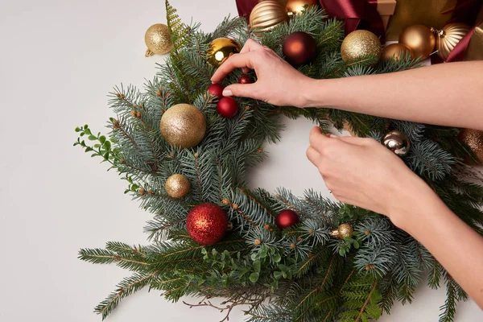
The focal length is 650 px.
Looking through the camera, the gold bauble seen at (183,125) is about 1008 mm away.
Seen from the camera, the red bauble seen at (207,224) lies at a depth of 952 mm.
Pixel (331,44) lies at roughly 1115 mm from the camera.
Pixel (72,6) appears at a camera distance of 1359 mm.
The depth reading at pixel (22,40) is 1333 mm.
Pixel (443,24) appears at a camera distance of 1213 mm.
